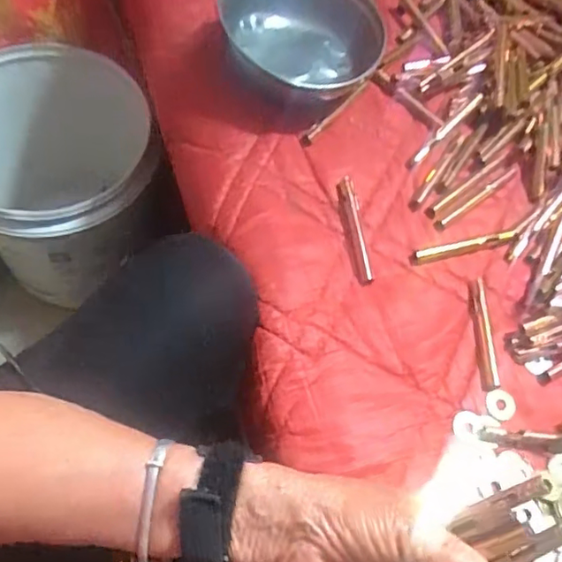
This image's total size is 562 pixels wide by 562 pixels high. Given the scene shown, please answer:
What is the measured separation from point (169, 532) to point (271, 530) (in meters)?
0.054

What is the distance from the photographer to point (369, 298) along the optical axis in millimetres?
434

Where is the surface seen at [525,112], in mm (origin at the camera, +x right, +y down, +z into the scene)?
(208, -142, 514)

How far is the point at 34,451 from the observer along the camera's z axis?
28.5 cm

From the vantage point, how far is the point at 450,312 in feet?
1.447

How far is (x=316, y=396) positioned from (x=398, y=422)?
59 millimetres

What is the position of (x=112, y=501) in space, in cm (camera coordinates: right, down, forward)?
(-8.7, 11.4, 28.2)

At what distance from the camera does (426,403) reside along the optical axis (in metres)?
0.404

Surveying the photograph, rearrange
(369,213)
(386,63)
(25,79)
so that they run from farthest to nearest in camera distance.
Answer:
(25,79)
(386,63)
(369,213)

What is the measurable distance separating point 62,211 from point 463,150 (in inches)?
16.99

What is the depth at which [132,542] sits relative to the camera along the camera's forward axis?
0.947ft

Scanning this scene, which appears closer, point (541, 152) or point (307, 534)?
point (307, 534)

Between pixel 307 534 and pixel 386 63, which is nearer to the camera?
pixel 307 534

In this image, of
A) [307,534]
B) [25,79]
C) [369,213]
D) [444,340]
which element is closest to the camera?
[307,534]

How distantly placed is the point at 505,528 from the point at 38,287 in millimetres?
744

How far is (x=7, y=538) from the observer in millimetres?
294

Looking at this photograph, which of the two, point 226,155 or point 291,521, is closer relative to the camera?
point 291,521

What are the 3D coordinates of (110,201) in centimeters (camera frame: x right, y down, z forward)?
(-19.6, -8.9, 66.0)

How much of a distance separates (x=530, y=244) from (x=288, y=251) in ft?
0.653

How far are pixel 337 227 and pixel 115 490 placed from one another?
0.271 metres

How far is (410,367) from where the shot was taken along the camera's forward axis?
1.356 feet

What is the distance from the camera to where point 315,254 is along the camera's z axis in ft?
1.472

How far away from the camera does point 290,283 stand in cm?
42.6
